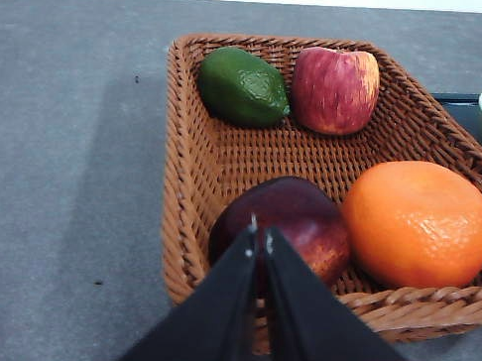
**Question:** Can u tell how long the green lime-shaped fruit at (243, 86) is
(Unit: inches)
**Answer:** 3

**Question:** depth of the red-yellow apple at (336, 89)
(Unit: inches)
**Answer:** 13

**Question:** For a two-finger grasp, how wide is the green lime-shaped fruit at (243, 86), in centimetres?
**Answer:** 6

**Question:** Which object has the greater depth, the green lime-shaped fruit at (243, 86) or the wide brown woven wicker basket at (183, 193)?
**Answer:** green lime-shaped fruit

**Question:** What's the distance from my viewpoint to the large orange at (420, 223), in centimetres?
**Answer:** 22

